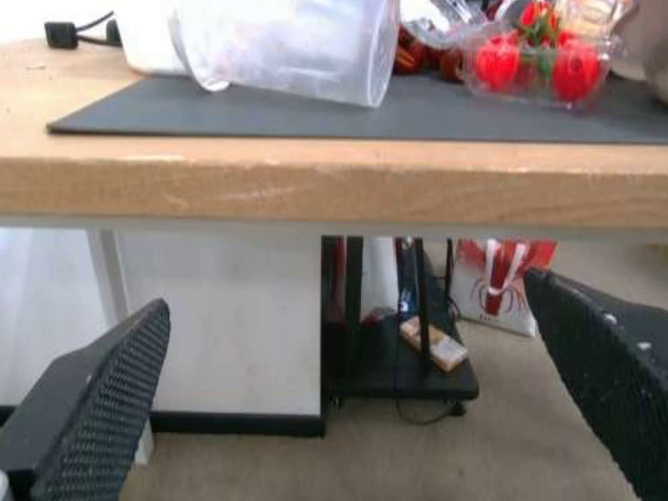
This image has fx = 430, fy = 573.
Checking the surface at (x=164, y=489) against the surface at (x=348, y=343), the farther from the camera turns out to be the surface at (x=348, y=343).
The camera sees the surface at (x=438, y=297) at a depth of 1.440 m.
The distance from the camera to the surface at (x=315, y=450) is 1.023 m.
